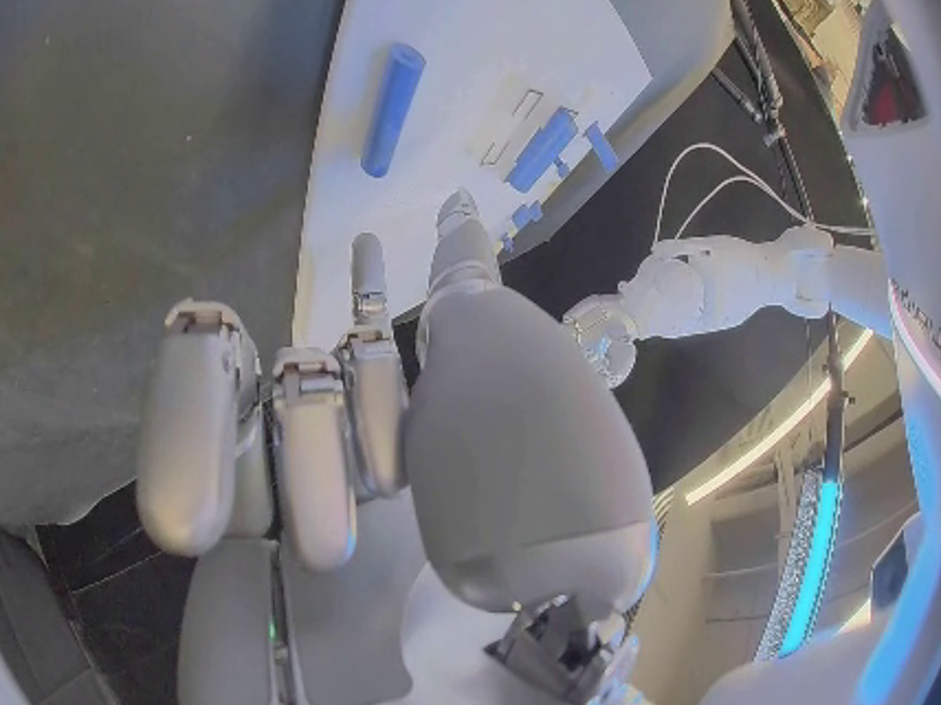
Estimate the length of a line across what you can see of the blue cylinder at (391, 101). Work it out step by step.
Actual span ≈ 4.9 cm
Edges: (368, 172), (410, 47)
Span in pixels = √((410 - 368)² + (172 - 47)²) = 132 px
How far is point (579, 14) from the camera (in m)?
0.13
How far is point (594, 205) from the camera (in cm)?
74.3
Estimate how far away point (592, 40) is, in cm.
15.5
